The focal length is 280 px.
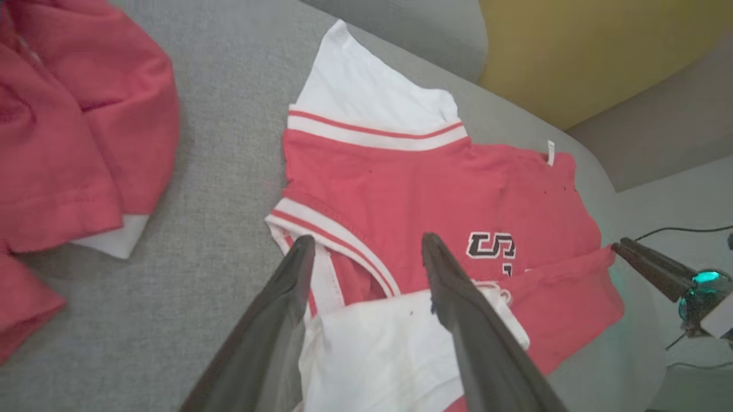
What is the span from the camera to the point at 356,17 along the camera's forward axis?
387mm

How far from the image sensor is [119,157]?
0.360 ft

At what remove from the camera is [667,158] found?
58.9 centimetres

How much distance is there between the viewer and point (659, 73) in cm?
52.8

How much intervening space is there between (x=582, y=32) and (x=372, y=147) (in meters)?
0.525

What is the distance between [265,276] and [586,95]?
730 millimetres

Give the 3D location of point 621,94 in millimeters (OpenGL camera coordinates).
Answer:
(556, 272, -585)

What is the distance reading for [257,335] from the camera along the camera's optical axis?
2.61 inches

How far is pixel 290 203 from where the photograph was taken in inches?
5.98

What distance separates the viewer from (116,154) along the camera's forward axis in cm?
10.9

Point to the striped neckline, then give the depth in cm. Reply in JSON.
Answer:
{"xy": [343, 240], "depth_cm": 16.2}

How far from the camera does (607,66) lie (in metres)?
0.493

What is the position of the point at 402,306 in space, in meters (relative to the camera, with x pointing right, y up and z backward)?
(0.020, -0.049, -0.156)

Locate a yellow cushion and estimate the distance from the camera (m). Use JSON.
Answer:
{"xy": [572, 45], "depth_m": 0.476}

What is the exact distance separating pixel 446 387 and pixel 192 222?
15.9 cm

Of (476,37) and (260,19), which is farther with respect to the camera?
(476,37)

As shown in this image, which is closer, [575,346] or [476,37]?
[575,346]

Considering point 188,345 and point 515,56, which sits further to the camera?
point 515,56

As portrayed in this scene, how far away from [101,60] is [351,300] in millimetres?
154
